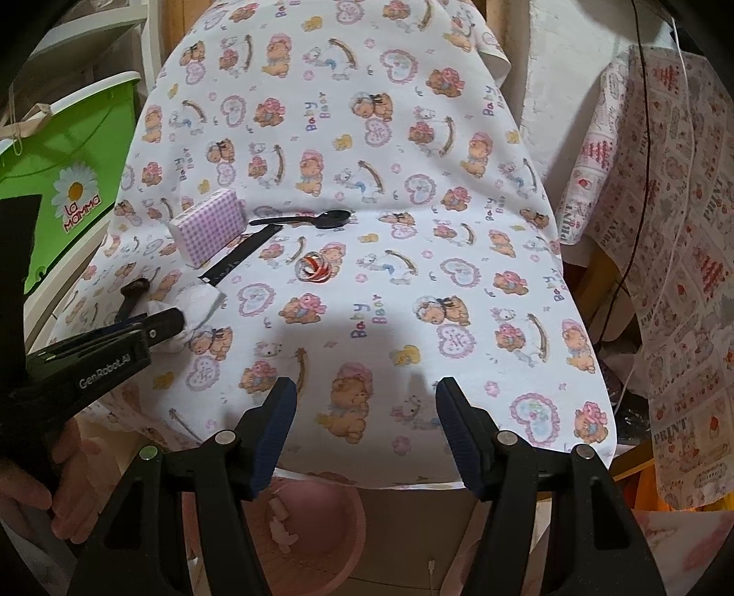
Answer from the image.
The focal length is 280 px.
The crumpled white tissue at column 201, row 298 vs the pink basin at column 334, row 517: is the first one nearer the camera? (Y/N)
Y
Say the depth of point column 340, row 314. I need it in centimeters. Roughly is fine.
I'd estimate 20 centimeters.
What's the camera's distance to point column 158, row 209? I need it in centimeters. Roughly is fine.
About 27 centimeters from the camera.
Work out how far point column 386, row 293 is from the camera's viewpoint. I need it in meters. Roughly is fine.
It's 0.21 meters away.
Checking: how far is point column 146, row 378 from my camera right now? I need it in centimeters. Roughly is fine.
I'd estimate 16 centimeters.
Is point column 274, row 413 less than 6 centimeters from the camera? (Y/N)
N
